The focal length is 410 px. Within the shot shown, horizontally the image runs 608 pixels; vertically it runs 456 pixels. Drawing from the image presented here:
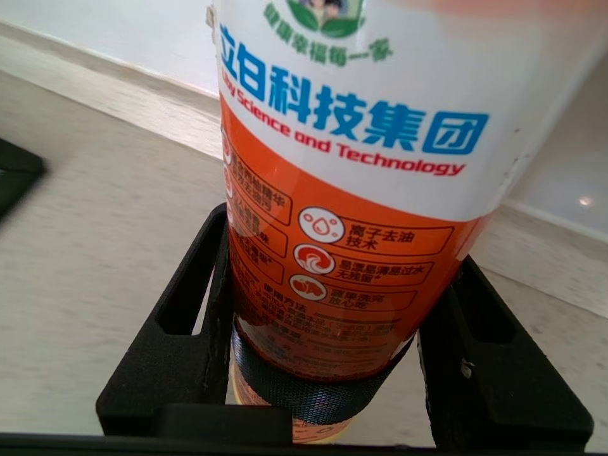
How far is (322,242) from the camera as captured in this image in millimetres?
73

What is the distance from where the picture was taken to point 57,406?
0.631 feet

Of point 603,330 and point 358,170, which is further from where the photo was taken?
point 603,330

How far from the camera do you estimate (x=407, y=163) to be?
60 millimetres

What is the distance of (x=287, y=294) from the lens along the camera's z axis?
8.6 cm

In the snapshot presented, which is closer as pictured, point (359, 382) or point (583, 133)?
point (359, 382)

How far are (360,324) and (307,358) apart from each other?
0.061 ft

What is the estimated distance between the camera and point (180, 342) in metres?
0.082

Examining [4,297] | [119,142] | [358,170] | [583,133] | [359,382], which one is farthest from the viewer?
[119,142]

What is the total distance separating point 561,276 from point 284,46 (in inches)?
8.80

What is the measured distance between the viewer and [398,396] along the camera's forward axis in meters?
0.203

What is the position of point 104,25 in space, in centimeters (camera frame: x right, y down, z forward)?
(-12.2, -12.4, 24.7)

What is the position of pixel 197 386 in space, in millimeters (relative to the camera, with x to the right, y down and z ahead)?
(-20, 29, 74)

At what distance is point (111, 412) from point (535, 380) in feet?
0.254

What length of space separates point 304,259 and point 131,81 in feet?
0.792

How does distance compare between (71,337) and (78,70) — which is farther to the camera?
(78,70)

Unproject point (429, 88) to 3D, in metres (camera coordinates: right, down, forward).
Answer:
(0.016, -0.017, 0.052)

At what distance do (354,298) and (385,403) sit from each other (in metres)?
0.143

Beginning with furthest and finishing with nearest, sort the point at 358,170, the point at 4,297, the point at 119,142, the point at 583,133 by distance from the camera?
the point at 119,142 → the point at 4,297 → the point at 583,133 → the point at 358,170

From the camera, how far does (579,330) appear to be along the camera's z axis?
21.9cm

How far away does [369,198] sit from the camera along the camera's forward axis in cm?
6.5

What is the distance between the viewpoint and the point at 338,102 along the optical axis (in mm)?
56

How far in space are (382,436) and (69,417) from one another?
5.93 inches
